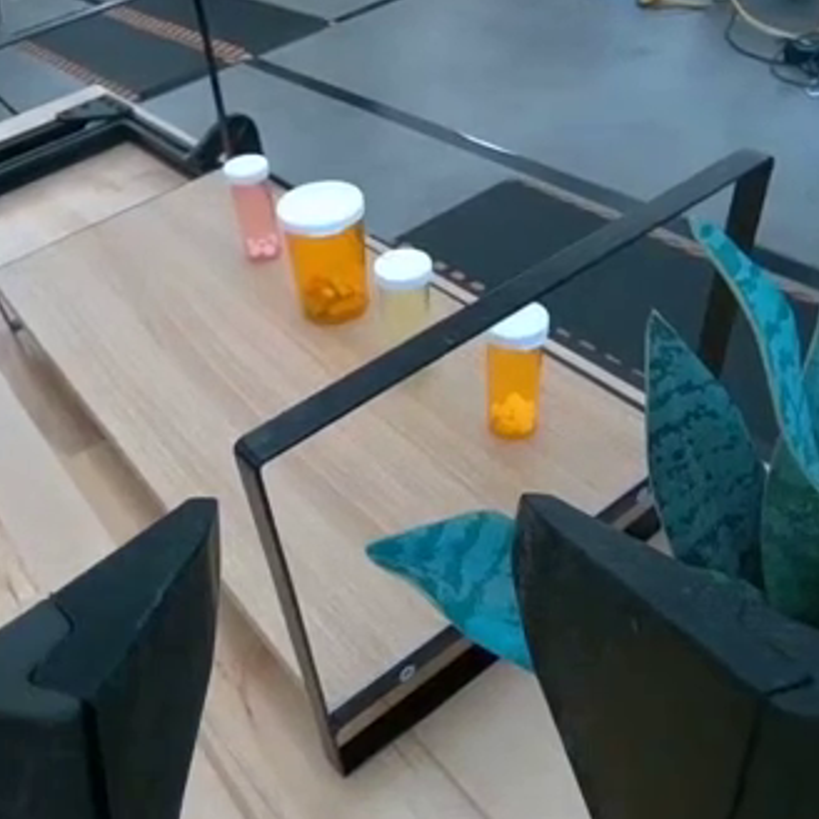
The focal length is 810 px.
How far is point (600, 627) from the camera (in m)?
0.080
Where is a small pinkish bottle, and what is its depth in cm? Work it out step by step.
Pixel: (248, 166)
Opposite edges: (243, 155), (261, 261)
Size in pixels = √((261 − 243)² + (261 − 155)²) = 108 px
True size ≈ 6.5 cm
Depth = focal length × true size ÷ size in pixels = 810 × 6.5 ÷ 108 = 48.8 cm
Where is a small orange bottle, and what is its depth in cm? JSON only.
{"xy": [515, 355], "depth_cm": 34.3}
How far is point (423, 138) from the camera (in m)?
2.635
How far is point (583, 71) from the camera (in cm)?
283.4
